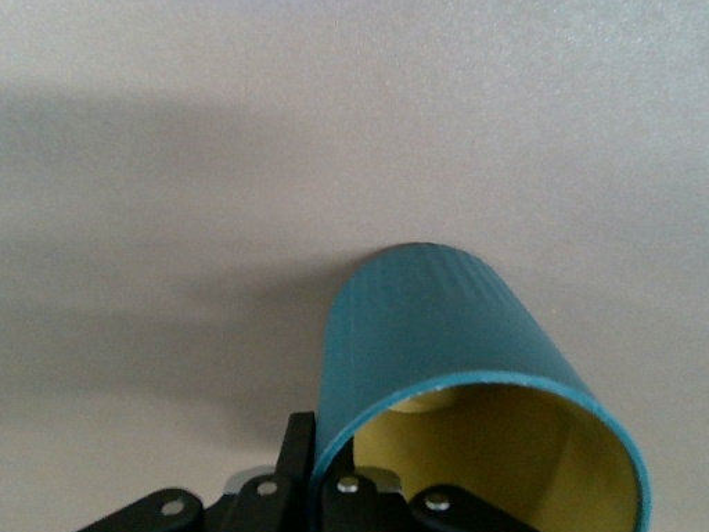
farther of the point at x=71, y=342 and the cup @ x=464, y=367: point at x=71, y=342
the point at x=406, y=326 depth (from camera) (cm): 14
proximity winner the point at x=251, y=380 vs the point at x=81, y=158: point at x=81, y=158
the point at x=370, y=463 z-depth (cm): 18
